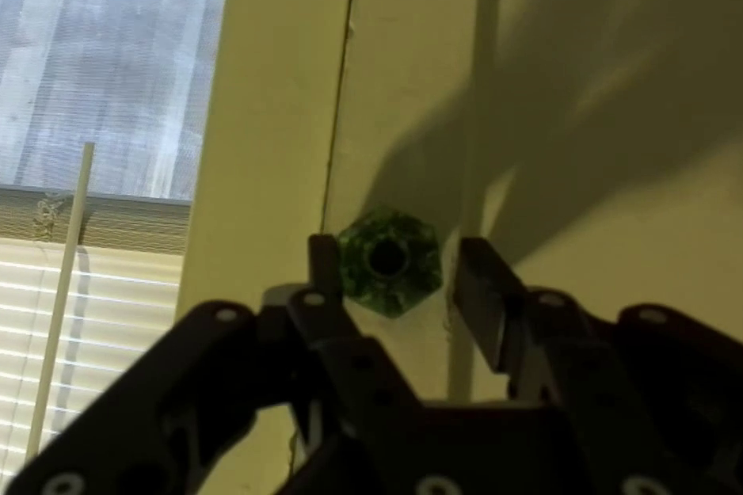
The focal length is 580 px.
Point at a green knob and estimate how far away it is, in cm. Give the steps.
Pixel: (390, 248)
Edge pixels: (386, 207), (394, 317)
Apparent span = √((394 - 386)² + (317 - 207)²) = 110 px
Real span ≈ 2.9 cm
Distance = focal length · real span / apparent span = 580 · 2.9 / 110 = 15.3 cm
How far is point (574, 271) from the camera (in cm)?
17.0
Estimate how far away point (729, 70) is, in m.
0.174
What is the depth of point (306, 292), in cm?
12.8
